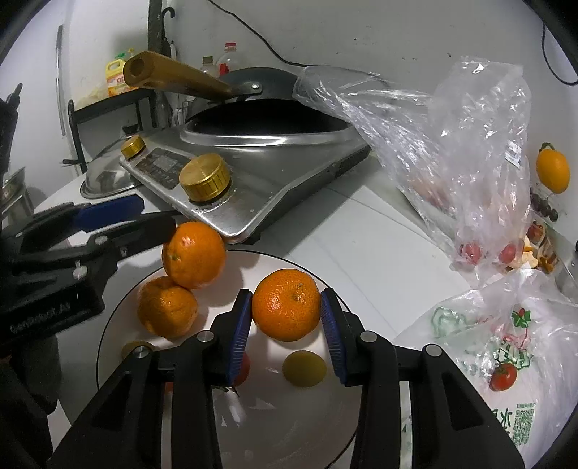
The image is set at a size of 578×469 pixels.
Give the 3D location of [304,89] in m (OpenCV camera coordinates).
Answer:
(0.029, -0.226, 0.288)

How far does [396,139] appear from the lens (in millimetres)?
255

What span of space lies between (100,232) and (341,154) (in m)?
0.226

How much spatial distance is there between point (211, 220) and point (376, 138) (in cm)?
23.8

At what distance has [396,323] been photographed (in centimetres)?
15.9

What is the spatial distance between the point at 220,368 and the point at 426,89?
0.576 meters

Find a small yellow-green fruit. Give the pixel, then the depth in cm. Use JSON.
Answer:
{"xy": [304, 368], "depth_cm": 11.4}

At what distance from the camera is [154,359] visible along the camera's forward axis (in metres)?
0.064

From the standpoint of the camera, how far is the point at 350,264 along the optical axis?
0.211 m

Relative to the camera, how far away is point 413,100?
0.876 ft

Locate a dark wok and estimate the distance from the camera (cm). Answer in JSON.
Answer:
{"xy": [267, 108], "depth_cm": 30.2}

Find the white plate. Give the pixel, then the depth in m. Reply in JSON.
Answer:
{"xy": [108, 325], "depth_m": 0.112}

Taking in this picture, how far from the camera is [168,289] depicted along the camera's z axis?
0.126 m

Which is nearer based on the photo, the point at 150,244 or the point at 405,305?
the point at 150,244

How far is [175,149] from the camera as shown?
245 mm

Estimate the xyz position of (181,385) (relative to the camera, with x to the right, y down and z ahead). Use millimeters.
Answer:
(-32, 46, 51)

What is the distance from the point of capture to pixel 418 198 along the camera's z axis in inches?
9.87

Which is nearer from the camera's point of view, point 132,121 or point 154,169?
point 154,169

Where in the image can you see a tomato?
(503,376)

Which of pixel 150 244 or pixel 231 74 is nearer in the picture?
pixel 150 244

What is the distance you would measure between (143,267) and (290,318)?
0.576 ft
